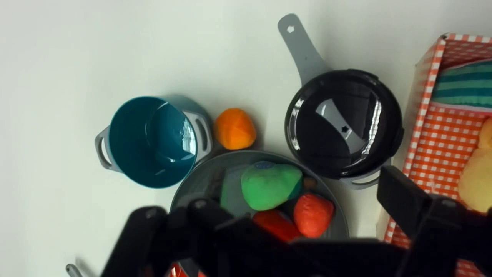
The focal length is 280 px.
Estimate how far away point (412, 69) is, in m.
0.345
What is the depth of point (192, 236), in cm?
11.4
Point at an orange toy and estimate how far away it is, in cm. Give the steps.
Location: (235, 129)
Endpoints: (235, 108), (235, 150)
Size in pixels = 150 - 108 = 42 px
Real size ≈ 5.4 cm
Distance = focal length · real size / size in pixels = 280 · 5.4 / 42 = 36.0 cm
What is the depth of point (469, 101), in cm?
26.9
